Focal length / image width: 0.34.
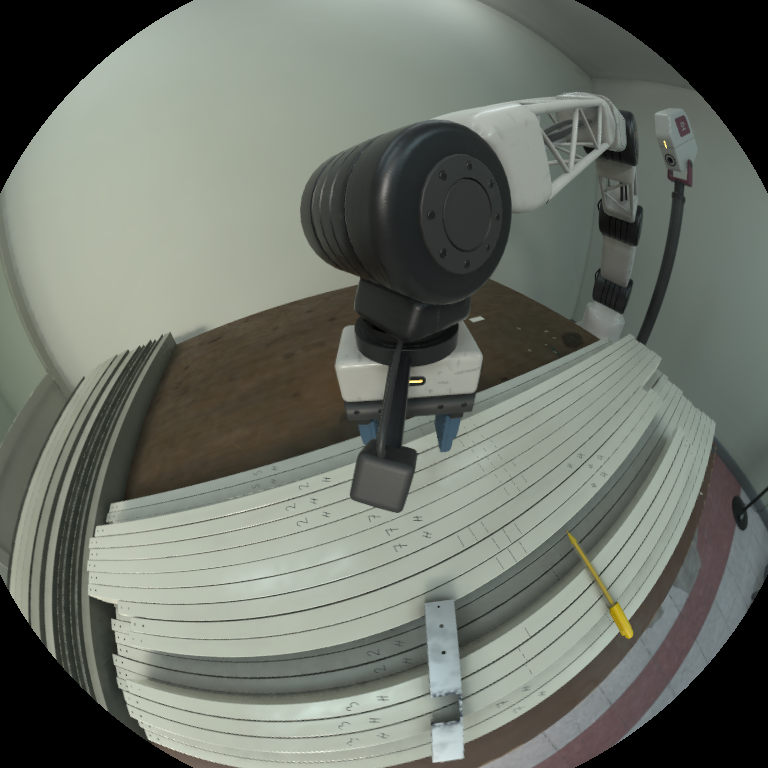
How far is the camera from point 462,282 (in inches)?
4.38

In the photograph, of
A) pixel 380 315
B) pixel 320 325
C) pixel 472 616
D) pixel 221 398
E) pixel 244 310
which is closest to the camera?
pixel 380 315

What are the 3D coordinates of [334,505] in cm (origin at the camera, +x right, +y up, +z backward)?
(-5.1, -12.4, -24.1)

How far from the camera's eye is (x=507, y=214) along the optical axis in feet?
0.339

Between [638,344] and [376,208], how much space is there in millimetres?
743

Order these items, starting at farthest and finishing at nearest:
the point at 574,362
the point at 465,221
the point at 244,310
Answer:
the point at 244,310 → the point at 574,362 → the point at 465,221

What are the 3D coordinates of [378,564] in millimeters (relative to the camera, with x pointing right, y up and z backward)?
(-5, -162, -193)

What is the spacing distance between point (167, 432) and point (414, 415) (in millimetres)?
568

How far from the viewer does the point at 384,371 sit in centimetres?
16.1

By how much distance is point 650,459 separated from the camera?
24.9cm

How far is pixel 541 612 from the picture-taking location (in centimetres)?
13.2

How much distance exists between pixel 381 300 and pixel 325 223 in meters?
0.055

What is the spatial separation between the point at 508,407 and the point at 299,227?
103.2 cm

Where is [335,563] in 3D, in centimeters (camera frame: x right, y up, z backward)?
(-4.4, -16.4, -19.4)

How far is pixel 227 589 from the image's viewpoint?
0.163 m

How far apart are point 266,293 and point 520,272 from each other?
1618 millimetres

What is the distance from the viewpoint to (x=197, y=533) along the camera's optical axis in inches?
8.10

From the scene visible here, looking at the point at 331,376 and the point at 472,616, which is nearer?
the point at 472,616

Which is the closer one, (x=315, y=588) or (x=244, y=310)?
(x=315, y=588)

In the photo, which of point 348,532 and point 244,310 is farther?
point 244,310

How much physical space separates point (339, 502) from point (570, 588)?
0.252m

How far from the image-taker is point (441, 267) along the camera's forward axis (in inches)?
3.88

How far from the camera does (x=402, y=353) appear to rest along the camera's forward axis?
5.63 inches
